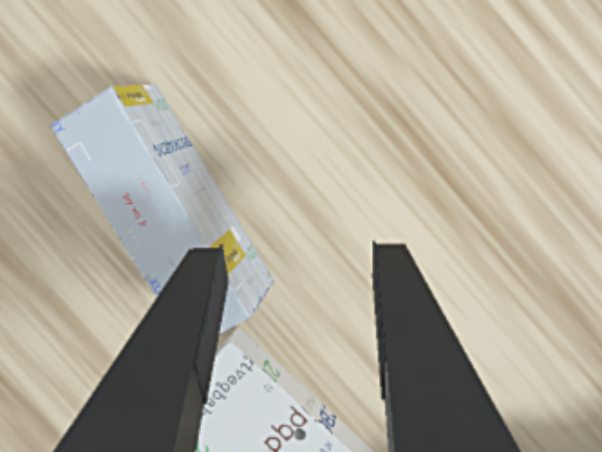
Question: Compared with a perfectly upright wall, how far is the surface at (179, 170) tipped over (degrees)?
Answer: 0°.

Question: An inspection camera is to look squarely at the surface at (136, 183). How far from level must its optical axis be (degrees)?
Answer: 90°.

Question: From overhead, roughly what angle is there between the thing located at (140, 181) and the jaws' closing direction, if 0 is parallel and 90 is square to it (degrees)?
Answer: 61°.

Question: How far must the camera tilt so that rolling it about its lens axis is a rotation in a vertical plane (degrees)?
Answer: 73°.

